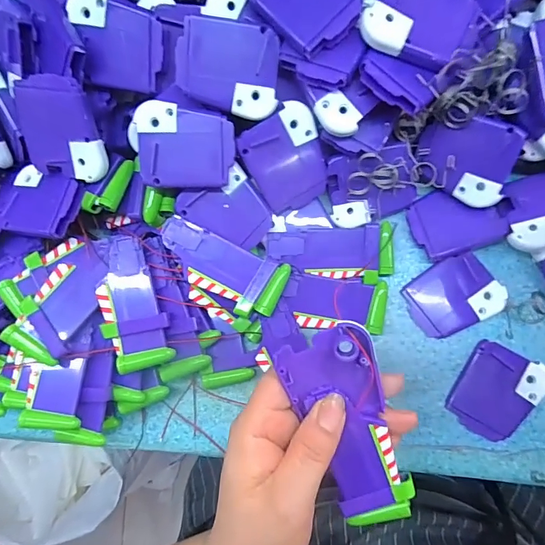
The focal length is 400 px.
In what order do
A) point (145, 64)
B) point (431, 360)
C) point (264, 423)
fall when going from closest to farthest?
point (264, 423)
point (145, 64)
point (431, 360)

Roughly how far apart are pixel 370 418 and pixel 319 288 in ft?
0.33

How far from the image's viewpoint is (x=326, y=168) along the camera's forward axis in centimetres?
28.2

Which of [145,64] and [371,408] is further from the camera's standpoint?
[145,64]

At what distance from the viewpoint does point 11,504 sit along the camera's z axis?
0.70 metres

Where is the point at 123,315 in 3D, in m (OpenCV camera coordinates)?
(-0.103, 0.030, 0.276)

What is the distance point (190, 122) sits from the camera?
26.0 centimetres

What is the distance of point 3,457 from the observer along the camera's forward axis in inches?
27.99

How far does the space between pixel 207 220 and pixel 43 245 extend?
0.13 metres

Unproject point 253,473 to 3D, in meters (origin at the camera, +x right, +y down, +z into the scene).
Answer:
(-0.009, 0.103, 0.202)

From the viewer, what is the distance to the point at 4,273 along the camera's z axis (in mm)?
297

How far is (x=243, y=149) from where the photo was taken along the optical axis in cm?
26.4

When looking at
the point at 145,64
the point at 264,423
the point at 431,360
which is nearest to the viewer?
the point at 264,423

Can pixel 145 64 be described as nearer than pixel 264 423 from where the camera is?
No

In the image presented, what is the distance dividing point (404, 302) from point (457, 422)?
9.2 centimetres

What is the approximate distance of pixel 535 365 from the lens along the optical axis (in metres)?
0.27

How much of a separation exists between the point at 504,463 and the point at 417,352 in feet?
0.31

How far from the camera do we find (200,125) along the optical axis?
26.0 cm

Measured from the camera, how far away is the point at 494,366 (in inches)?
10.79

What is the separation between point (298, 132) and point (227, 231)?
0.266 feet

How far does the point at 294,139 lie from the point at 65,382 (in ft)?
0.74

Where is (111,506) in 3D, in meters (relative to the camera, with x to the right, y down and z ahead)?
(-0.253, 0.369, 0.624)
